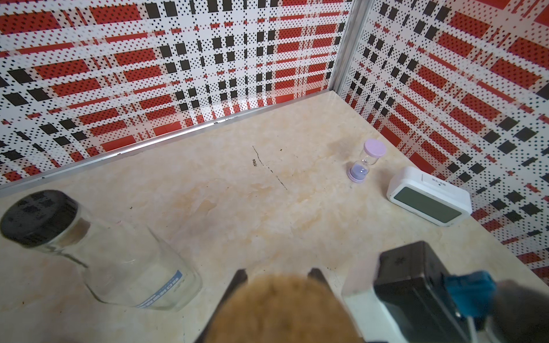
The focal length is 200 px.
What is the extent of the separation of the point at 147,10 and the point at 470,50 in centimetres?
62.5

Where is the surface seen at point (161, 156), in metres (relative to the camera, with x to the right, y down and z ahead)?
(-0.267, -0.034, 0.466)

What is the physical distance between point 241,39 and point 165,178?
350 millimetres

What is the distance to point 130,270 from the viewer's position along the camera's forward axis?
0.545 feet

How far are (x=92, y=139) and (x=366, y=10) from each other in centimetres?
76.0

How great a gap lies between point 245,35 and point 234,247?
44.6 cm

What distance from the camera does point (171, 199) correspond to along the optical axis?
1.337ft

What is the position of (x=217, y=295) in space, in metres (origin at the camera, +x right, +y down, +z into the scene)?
(-0.093, 0.189, 0.323)

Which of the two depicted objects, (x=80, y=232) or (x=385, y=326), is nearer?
(x=385, y=326)

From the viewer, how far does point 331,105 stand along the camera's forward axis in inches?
24.68

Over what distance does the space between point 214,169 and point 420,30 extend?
0.57 meters

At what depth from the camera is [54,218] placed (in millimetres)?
110

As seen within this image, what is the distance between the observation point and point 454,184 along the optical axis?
0.50 metres

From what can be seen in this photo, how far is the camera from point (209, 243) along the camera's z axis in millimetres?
366

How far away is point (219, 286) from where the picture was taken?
1.082 ft

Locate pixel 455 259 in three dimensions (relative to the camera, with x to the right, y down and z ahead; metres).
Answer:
(0.360, 0.163, 0.387)

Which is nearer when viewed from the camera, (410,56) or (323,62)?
(410,56)

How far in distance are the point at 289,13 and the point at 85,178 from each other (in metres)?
0.57

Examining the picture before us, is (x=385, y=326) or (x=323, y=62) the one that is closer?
(x=385, y=326)

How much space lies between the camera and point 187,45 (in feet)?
1.38

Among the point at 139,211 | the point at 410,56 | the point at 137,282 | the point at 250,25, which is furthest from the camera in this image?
the point at 410,56

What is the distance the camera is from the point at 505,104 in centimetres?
37.4

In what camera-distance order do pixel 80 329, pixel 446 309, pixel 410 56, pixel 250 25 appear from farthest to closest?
pixel 410 56 → pixel 250 25 → pixel 80 329 → pixel 446 309
